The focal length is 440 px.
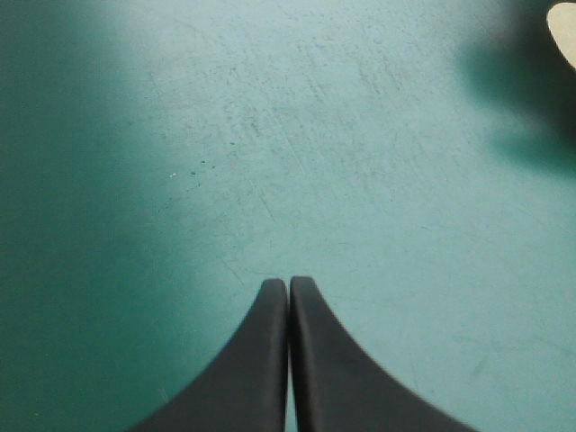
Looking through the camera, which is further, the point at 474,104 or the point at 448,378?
the point at 474,104

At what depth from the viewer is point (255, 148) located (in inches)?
14.61

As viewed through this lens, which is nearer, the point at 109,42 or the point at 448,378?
the point at 448,378

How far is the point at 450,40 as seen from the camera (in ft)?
1.496

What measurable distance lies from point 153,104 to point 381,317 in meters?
0.263

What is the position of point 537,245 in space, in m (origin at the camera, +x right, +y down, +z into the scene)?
(0.182, 0.037, 0.323)

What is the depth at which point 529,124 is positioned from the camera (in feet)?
1.282

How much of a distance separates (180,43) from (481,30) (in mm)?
309

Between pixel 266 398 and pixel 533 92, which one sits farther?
pixel 533 92

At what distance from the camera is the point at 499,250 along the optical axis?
32.0cm

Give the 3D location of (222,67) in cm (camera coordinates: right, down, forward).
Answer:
(-5.9, -12.2, 42.8)

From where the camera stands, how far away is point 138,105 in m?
0.396

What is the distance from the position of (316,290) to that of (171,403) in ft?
0.152

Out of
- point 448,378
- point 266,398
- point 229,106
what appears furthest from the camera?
point 229,106

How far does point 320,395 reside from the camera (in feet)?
0.218

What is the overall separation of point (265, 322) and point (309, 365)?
0.017 m

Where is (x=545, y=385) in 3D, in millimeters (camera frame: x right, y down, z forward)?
(156, 115, 268)

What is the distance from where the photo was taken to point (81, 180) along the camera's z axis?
349 mm

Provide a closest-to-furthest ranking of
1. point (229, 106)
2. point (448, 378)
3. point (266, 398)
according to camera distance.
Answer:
point (266, 398)
point (448, 378)
point (229, 106)

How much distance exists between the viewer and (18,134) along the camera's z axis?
1.229 feet

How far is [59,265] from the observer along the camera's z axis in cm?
30.8

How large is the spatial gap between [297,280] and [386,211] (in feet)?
0.779

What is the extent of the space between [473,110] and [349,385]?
381 millimetres
